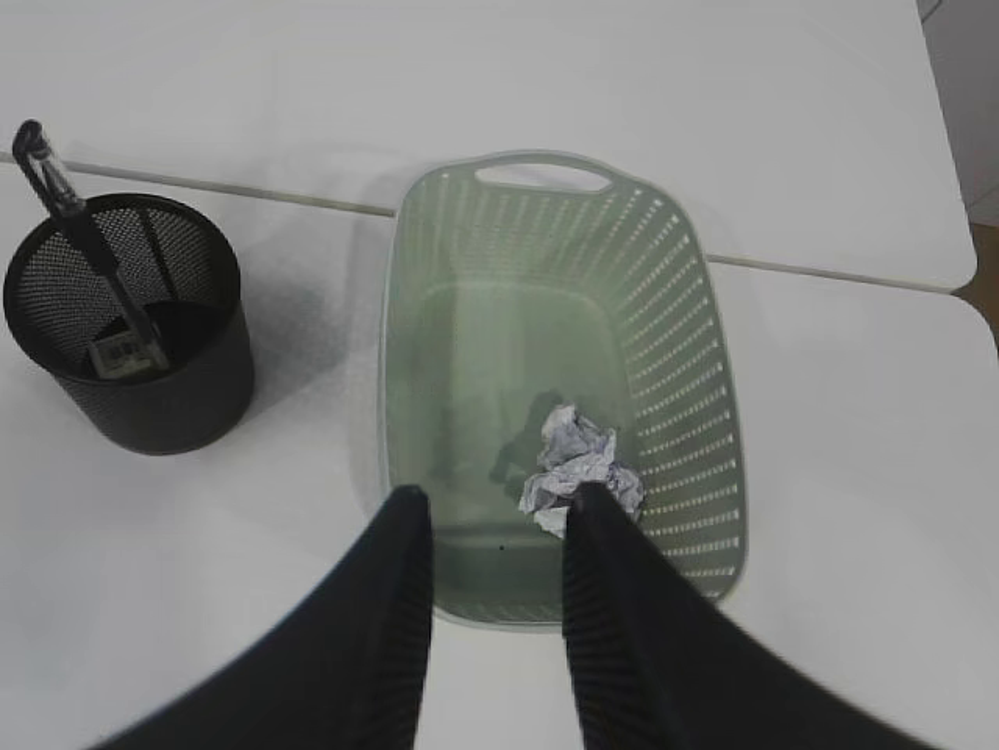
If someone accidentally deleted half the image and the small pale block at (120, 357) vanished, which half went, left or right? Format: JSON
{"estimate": "left"}
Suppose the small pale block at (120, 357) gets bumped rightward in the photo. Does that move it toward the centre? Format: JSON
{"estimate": "yes"}
